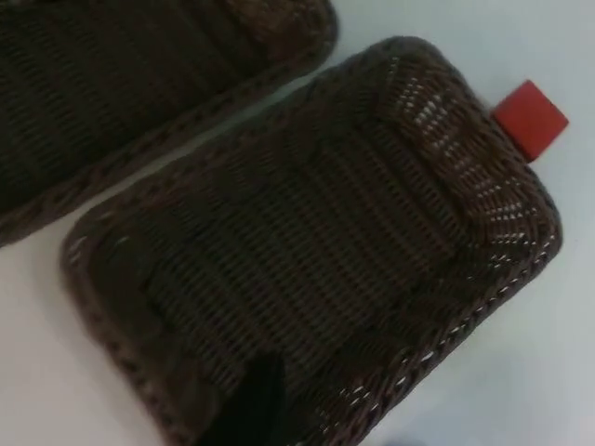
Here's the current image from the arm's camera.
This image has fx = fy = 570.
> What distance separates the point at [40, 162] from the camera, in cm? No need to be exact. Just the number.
37
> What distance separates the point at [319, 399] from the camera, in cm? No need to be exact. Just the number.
35
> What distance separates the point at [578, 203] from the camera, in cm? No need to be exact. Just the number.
48
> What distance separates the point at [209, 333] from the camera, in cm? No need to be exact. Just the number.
37
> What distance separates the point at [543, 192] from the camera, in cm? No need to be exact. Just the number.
40
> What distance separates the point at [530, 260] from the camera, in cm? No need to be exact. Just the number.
38
